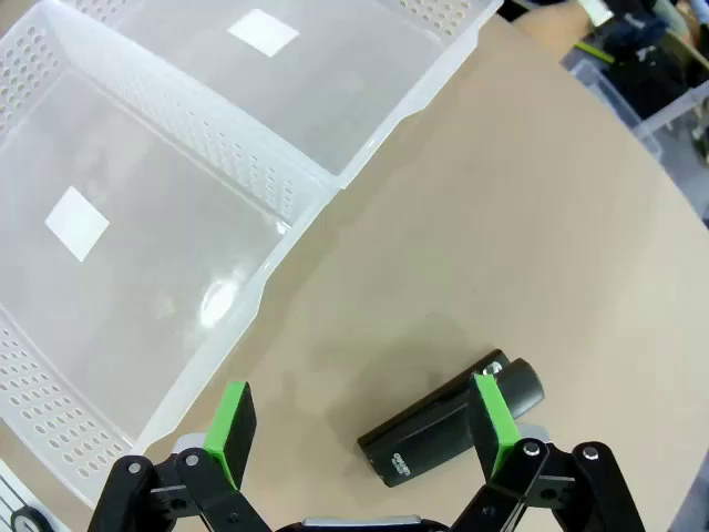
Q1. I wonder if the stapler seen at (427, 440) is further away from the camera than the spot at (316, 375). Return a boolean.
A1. false

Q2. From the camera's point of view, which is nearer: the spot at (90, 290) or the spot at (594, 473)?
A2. The nearer one is the spot at (594, 473).

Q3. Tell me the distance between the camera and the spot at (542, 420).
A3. I'd estimate 276 mm.

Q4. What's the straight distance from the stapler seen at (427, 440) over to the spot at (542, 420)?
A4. Around 118 mm.

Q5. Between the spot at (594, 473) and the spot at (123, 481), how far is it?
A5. It comes to 116 mm.

